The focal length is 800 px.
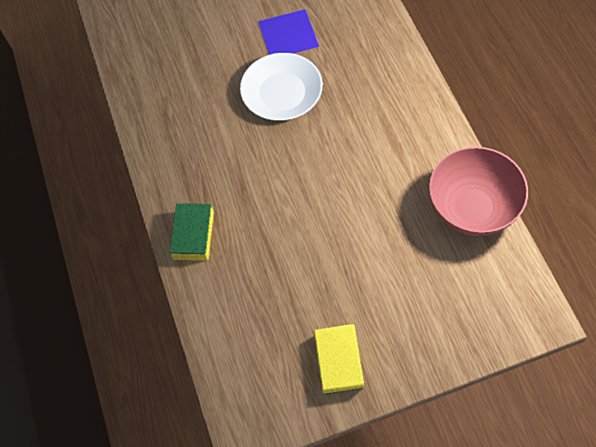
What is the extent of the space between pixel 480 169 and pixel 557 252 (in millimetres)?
955

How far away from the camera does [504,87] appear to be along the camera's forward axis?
2614 millimetres

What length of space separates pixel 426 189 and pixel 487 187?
114 millimetres

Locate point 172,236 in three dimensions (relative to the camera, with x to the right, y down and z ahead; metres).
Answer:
(-0.231, 0.023, 1.475)

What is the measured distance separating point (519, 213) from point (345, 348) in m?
0.39

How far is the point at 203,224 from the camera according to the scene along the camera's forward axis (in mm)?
1481

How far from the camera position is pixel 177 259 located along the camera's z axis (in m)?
1.49

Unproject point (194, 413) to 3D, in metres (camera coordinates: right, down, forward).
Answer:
(-0.286, 0.524, 2.199)

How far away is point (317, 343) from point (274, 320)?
9.8 centimetres

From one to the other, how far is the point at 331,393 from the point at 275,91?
638 millimetres

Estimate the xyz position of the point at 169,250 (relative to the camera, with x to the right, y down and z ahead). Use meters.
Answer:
(-0.234, 0.049, 1.463)

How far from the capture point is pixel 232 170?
5.144 ft

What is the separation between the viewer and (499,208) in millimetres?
1486

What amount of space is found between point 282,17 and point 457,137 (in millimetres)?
474

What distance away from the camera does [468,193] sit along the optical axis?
1.51 metres

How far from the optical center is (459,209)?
1494 mm

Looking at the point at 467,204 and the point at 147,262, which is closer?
the point at 467,204

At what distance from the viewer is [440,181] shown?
1.49 metres

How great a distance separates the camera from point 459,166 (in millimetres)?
1501
